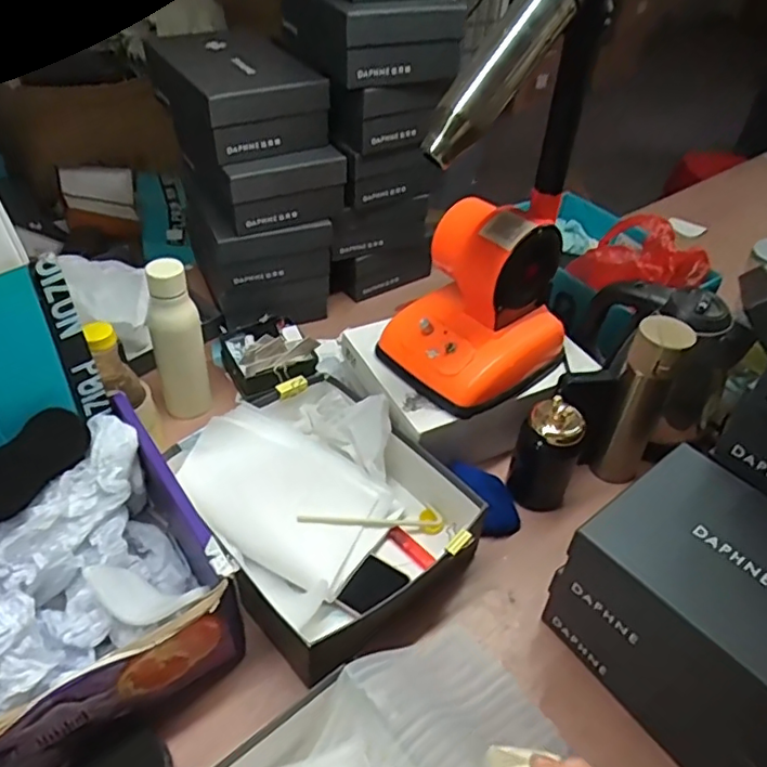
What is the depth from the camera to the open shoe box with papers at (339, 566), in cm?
76.9
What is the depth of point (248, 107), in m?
0.920
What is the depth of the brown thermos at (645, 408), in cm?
82.5
